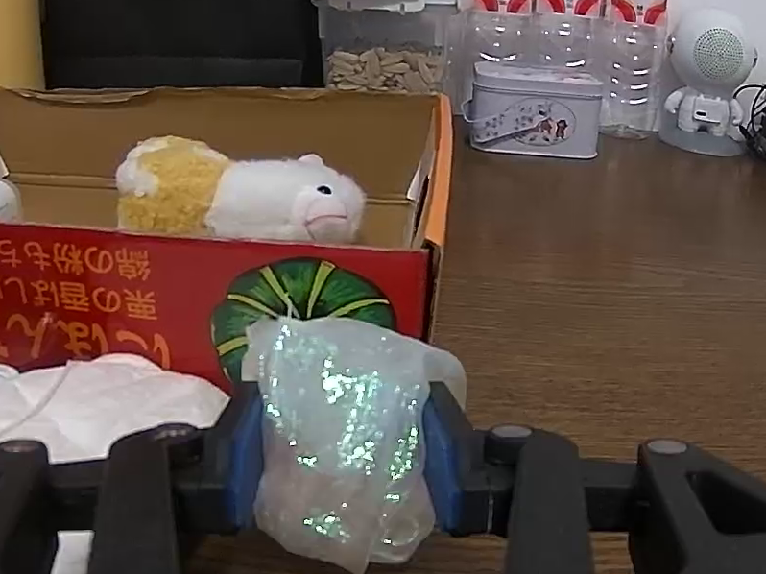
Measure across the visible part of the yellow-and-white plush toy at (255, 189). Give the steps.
True span ≈ 11.9 cm
Opposite edges: (117, 182), (364, 196)
Span in the image = √((364 - 117)² + (196 - 182)²) = 247 px
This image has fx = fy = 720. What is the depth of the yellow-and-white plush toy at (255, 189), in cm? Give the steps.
Depth = focal length × true span / span in the image = 720 × 11.9 / 247 = 34.7 cm
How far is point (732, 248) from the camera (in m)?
0.40
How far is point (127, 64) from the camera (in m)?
0.62
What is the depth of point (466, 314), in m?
0.32
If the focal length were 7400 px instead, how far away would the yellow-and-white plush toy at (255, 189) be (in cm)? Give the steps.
Depth = focal length × true span / span in the image = 7400 × 11.9 / 247 = 356.5 cm
